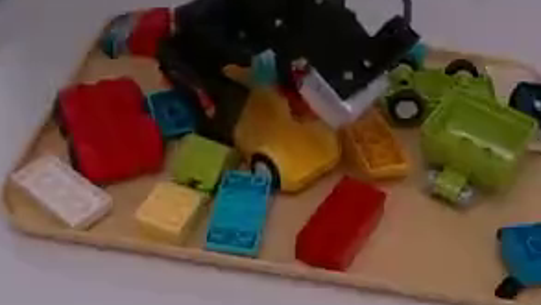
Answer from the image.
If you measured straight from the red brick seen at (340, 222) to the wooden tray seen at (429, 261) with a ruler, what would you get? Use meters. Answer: About 0.06 meters.
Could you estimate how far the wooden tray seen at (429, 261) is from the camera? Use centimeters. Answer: About 46 centimeters.
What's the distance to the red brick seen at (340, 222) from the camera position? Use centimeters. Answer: About 45 centimeters.
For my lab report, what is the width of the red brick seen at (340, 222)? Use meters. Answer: About 0.04 meters.
